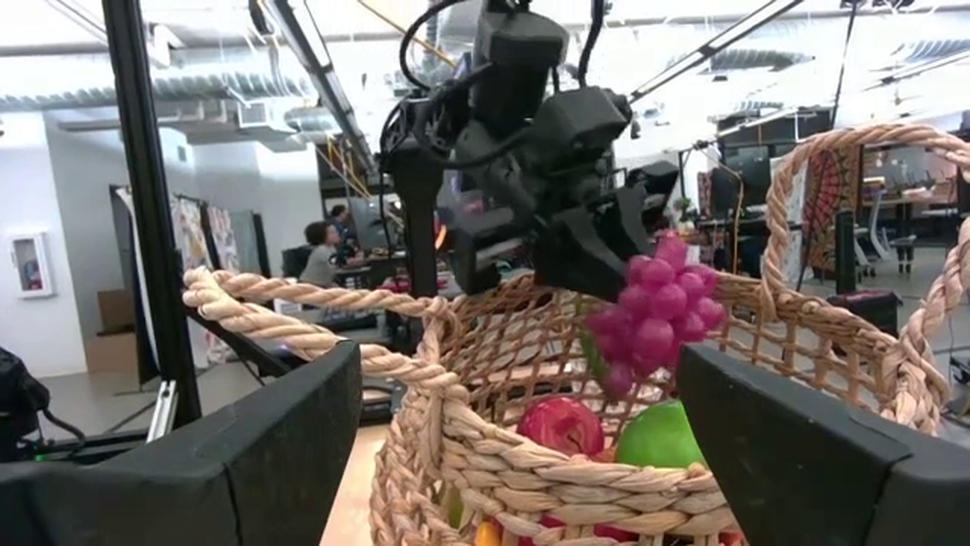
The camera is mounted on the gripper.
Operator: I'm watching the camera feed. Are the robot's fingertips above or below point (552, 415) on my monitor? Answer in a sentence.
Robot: In the shot, the robot's fingertips are above point (552, 415).
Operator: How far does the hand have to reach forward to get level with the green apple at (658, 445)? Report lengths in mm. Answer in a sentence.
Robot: Moving straight along its axis, the tool tip reaches the level of the green apple at (658, 445) after 143 millimeters.
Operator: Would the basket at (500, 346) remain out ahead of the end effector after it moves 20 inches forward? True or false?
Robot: false
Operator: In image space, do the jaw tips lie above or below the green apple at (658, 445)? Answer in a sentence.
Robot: The jaw tips appear above the green apple at (658, 445) in the 2D image.
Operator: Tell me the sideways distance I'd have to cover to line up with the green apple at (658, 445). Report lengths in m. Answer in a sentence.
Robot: Relative to the jaws, the side-to-side position of the green apple at (658, 445) is 0.095 meters right.
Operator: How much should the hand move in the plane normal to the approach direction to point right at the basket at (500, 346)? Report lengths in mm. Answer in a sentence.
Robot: Aligning the claw with the basket at (500, 346) in the gripper's own frame takes 5 millimeters right and 138 millimeters down.
